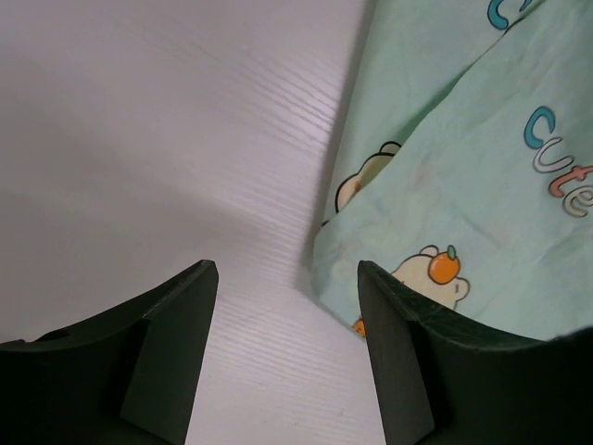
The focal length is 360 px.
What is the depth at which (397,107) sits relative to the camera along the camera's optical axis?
0.662 ft

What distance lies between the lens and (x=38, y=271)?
176 mm

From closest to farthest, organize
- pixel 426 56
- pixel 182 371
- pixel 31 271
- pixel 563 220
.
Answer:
pixel 182 371
pixel 31 271
pixel 426 56
pixel 563 220

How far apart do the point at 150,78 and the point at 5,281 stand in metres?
0.12

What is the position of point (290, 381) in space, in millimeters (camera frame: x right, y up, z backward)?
(-6, -100, -235)

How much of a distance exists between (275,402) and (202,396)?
0.05 m

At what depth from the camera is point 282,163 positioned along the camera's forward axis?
194mm

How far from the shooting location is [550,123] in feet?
0.76

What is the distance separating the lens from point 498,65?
8.33 inches

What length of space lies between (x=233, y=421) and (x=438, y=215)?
18.6 centimetres

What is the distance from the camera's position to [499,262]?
0.25 metres

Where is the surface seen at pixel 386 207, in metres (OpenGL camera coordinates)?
(0.053, 0.012, -0.218)

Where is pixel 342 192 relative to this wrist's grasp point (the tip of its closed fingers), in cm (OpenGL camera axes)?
(3.0, 3.6, -5.8)

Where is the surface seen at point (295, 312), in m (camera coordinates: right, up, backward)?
(-0.002, -0.052, -0.222)

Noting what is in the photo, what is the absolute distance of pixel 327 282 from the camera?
0.22m

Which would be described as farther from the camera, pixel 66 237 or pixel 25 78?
pixel 66 237

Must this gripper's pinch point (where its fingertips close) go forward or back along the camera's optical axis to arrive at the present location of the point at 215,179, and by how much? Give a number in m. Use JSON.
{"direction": "forward", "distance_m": 0.037}

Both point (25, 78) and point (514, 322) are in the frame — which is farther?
point (514, 322)

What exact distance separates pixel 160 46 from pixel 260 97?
50 mm

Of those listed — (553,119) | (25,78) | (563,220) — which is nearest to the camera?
(25,78)

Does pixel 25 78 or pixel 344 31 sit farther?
pixel 344 31

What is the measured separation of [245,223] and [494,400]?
0.16 m

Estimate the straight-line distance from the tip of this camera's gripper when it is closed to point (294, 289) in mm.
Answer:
71

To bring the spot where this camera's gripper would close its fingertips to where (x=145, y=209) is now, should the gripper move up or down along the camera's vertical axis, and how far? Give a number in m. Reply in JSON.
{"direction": "up", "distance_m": 0.025}

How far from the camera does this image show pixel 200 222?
0.19 metres

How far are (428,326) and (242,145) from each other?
0.451ft

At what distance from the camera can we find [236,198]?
0.19 m
